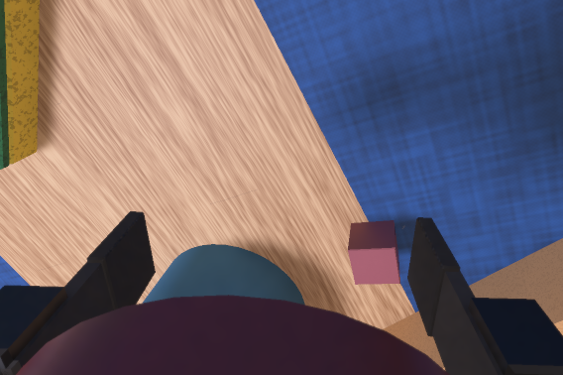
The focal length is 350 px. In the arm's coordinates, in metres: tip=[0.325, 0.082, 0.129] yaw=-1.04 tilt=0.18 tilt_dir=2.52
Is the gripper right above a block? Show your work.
Block: pixel (374, 253)
Going straight down, the gripper lands at: (318, 145)
Error right in the image ≈ 0.035 m
Error up in the image ≈ -0.049 m
Image right, in the arm's axes = (cos(yaw), sin(yaw)) = (cos(-1.04), sin(-1.04)) = (0.506, -0.862)
Image up, in the arm's axes = (-sin(yaw), cos(yaw)) = (0.862, 0.506)
Move = error right · image right + error up · image up = 0.035 · (0.506, -0.862) + (-0.049) · (0.862, 0.506) = (-0.025, -0.055) m
Target = tip + move = (0.325, 0.082) + (-0.025, -0.055) = (0.300, 0.027) m
Distance to move = √((-0.025)² + (-0.055)²) = 0.060 m
Lined up (within 0.02 m)? 0.060 ≥ 0.02, so no
